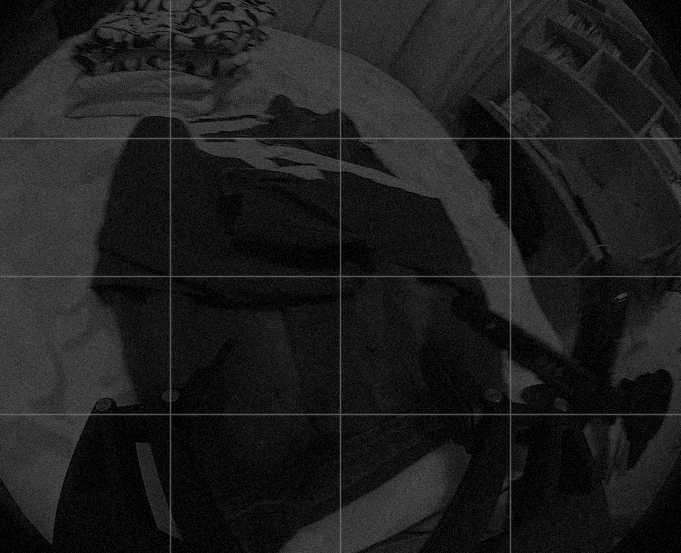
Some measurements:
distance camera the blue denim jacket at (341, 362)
23.2 centimetres.
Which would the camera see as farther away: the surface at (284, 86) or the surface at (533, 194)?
The surface at (533, 194).
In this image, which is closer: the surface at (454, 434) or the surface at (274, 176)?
The surface at (454, 434).
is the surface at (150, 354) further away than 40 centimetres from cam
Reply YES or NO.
NO.
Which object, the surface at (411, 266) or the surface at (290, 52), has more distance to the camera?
The surface at (290, 52).
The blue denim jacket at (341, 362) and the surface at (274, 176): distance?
21.3 centimetres.
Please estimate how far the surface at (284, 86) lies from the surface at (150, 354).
62.1 centimetres.
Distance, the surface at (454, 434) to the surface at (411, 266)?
30.3 centimetres.
